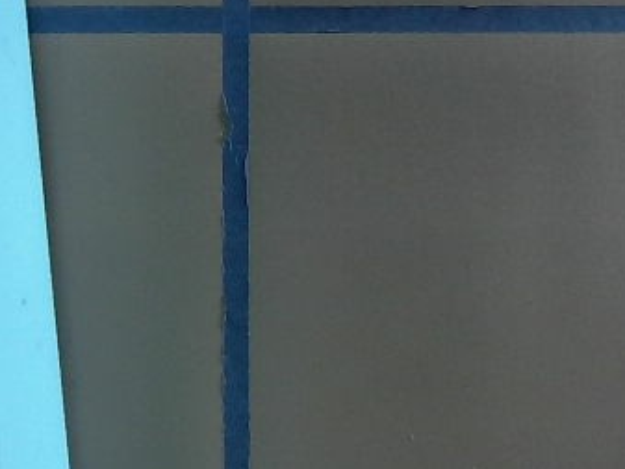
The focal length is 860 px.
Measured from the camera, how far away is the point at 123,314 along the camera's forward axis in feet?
1.089

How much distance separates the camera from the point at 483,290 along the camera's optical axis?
0.332 metres

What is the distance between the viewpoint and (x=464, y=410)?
1.090ft

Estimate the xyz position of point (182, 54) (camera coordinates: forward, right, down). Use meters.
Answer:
(0.332, -0.050, -0.069)

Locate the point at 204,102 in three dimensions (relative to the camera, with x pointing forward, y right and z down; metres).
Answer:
(0.332, -0.041, -0.051)

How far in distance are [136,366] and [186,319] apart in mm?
26

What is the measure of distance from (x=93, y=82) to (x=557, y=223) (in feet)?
0.614

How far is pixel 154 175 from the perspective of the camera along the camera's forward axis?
1.089 feet

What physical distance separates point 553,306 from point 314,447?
4.26 inches

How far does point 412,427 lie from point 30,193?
0.167 meters

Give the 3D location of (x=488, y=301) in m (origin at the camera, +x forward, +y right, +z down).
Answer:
(0.332, 0.069, 0.026)

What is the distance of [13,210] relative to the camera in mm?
279

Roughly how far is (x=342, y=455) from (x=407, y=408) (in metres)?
0.031

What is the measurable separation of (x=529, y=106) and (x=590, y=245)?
59 millimetres

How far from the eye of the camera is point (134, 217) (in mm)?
332

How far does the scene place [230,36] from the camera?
33.2 cm

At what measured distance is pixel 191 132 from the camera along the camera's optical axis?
332 millimetres

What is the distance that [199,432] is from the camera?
13.07 inches
